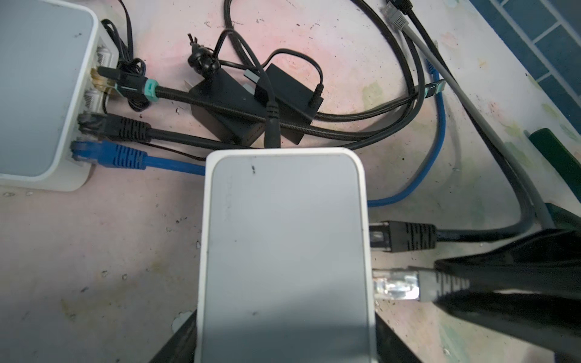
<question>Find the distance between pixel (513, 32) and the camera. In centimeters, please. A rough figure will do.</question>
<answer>Depth: 41 cm.</answer>
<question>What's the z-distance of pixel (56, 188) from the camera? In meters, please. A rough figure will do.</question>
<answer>I'd estimate 0.11 m.</answer>
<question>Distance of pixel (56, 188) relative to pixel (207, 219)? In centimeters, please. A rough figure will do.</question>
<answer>approx 10 cm</answer>
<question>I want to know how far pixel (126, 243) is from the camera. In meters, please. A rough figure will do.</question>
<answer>0.13 m.</answer>
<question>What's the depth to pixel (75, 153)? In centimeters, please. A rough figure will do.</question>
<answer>Its depth is about 11 cm.</answer>
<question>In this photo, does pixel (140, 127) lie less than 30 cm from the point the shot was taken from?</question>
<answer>yes</answer>
